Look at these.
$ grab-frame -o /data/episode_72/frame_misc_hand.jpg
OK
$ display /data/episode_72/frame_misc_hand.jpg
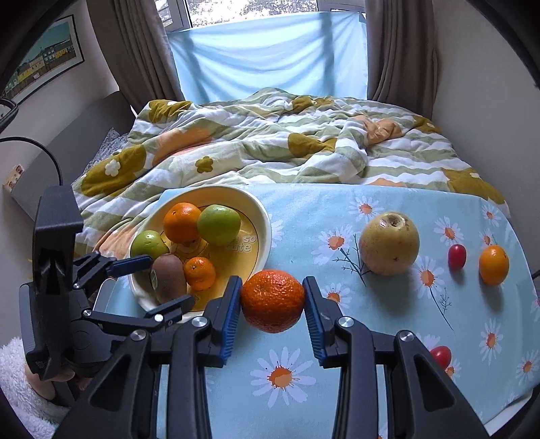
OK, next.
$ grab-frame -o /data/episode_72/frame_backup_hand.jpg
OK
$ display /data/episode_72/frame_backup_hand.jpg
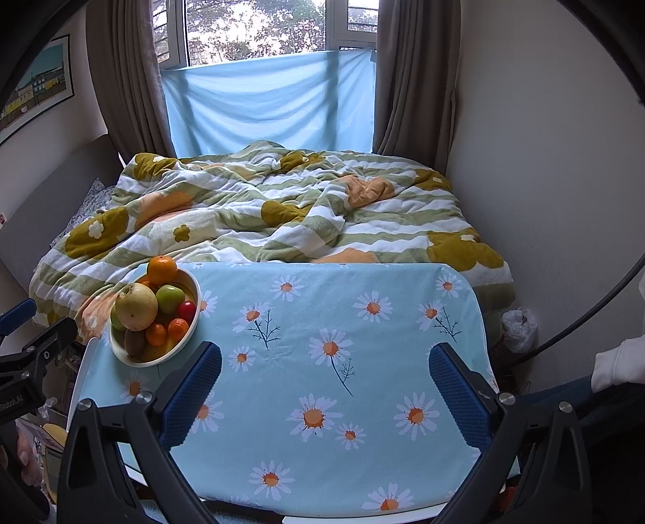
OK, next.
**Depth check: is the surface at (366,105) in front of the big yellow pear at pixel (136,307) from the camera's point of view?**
No.

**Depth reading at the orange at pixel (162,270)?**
Approx. 35.2 centimeters.

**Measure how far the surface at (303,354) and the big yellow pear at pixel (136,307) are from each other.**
Approx. 25.2 centimeters.

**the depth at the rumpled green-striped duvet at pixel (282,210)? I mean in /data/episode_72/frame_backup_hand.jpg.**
Approx. 79.2 centimeters.

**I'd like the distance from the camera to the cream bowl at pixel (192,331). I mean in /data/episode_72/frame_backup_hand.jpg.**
Approx. 32.0 centimeters.

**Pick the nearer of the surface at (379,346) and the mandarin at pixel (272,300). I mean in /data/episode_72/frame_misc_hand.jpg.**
The surface at (379,346).

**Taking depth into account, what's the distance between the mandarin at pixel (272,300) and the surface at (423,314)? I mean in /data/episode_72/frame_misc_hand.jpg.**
Approx. 20.1 centimeters.

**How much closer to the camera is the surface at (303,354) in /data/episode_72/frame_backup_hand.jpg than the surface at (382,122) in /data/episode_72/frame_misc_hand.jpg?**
37.8 centimeters.

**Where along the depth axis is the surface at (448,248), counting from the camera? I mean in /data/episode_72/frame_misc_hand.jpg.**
Approx. 21.4 centimeters.

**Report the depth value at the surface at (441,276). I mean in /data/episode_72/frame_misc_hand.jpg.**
Approx. 19.5 centimeters.

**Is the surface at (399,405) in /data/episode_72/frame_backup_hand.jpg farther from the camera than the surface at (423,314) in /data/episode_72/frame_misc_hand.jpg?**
Yes.

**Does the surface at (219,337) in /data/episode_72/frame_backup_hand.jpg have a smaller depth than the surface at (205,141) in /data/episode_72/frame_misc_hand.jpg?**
Yes.

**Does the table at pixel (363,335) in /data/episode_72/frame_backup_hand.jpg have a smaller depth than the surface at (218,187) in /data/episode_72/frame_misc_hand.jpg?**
No.

